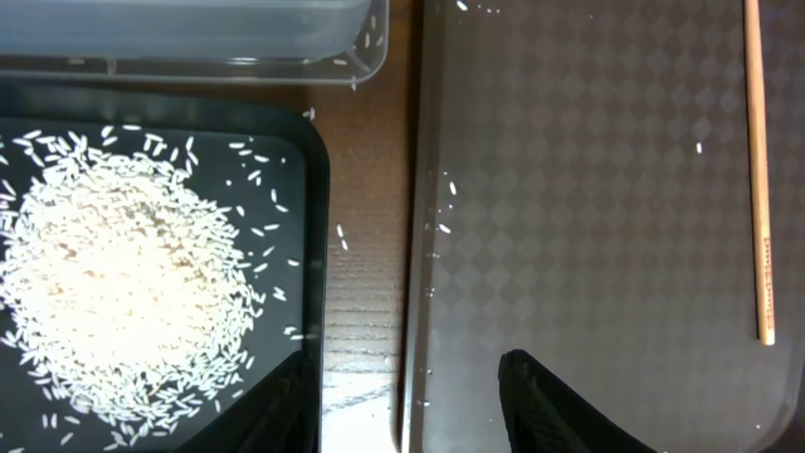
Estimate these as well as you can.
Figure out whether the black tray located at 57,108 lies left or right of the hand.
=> Easy: left.
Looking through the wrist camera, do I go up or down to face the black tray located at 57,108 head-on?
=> Up, in its own frame.
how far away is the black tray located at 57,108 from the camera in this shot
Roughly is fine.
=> It's roughly 17cm from the lens.
